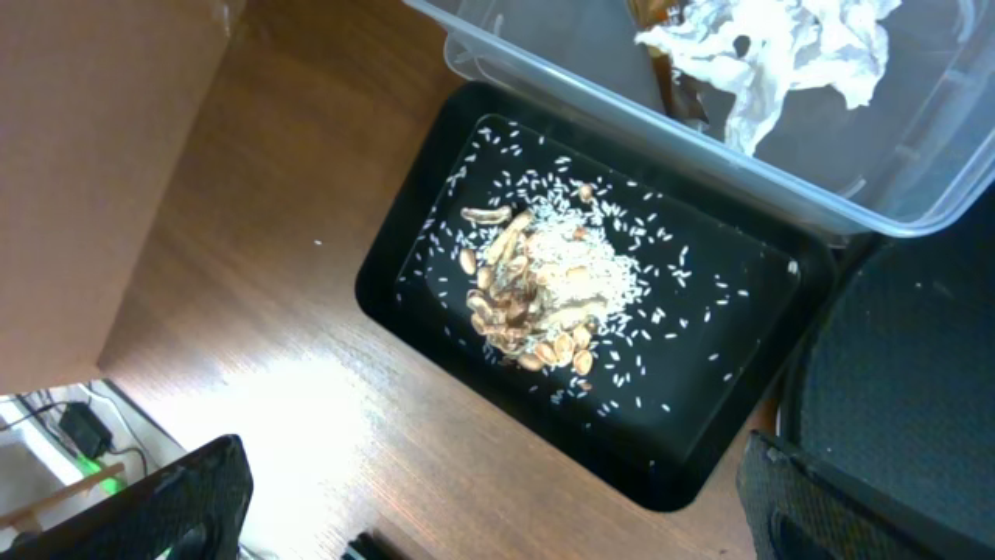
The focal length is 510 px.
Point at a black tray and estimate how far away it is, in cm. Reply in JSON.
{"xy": [650, 445], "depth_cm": 34.2}
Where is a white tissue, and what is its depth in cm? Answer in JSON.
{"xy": [816, 38], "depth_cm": 27.9}
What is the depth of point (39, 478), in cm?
178.3
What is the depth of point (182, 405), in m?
0.49
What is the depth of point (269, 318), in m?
0.46
